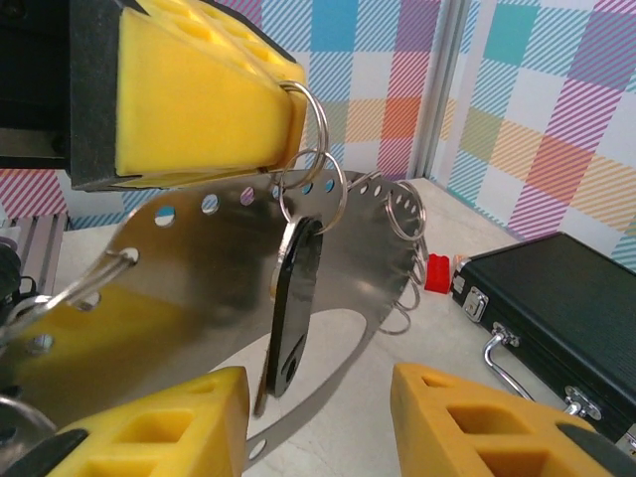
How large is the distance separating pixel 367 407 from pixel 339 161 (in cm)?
55.0

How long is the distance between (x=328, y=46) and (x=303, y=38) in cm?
5.0

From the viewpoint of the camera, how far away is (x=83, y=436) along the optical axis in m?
0.063

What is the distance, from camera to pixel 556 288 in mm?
456

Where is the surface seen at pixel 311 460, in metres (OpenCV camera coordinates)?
(-0.002, 0.194, 0.341)

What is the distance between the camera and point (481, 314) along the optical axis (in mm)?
470

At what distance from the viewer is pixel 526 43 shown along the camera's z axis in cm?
63.7

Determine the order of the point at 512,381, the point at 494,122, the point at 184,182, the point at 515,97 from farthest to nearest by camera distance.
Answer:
1. the point at 494,122
2. the point at 515,97
3. the point at 512,381
4. the point at 184,182

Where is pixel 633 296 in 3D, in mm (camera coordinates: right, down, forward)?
(373, 66, 450)

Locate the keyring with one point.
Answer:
[296,298]

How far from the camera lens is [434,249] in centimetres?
62.9

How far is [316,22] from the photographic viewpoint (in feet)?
2.157

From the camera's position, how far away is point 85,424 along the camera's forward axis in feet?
0.218

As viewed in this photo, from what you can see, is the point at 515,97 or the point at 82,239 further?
the point at 515,97

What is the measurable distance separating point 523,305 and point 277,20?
557mm

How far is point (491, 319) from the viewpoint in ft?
1.511

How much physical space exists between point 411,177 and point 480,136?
0.198 m

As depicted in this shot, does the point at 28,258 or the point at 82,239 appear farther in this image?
the point at 82,239
